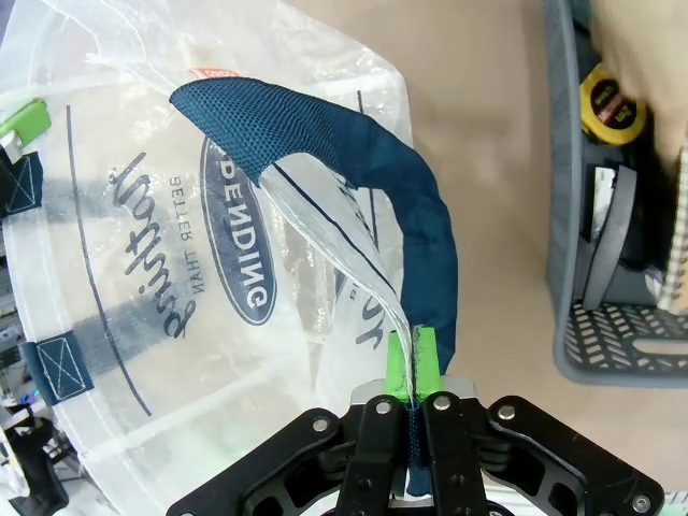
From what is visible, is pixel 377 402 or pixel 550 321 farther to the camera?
pixel 550 321

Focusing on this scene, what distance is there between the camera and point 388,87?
0.974 feet

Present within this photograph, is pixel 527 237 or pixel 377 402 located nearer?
pixel 377 402

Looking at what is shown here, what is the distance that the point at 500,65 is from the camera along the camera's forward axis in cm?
28.8

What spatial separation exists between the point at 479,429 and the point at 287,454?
1.98 inches

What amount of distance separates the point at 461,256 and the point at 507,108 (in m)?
0.139

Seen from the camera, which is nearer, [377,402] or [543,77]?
[377,402]

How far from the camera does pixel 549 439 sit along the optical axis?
82 millimetres

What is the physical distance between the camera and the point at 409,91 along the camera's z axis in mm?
314

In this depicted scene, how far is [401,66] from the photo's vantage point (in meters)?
0.308

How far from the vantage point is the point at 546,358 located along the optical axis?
1.120ft

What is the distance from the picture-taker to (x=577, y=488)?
0.069 metres

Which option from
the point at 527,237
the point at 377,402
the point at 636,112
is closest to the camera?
the point at 377,402

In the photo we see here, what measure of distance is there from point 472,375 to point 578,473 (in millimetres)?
308

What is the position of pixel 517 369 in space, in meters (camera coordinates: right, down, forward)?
(0.171, 0.103, 0.351)

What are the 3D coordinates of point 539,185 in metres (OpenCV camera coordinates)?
(0.170, -0.070, 0.307)

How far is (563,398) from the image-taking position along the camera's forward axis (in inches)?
13.63

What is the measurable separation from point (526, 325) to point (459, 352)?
70mm

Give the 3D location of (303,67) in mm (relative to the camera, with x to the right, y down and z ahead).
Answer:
(-36, -172, 306)

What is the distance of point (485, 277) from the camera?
33.8 cm

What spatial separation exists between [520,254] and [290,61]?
266mm

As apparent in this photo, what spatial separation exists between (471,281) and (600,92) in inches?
8.03

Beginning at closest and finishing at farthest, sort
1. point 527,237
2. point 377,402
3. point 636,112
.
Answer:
1. point 377,402
2. point 636,112
3. point 527,237
